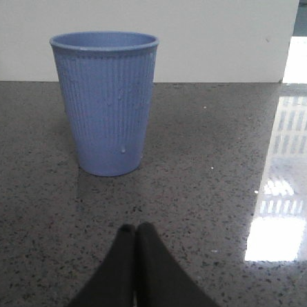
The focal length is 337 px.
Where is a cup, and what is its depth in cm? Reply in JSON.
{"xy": [104, 103], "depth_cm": 23.1}
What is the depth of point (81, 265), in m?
0.197
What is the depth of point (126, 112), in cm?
23.7
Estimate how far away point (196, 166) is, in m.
0.302
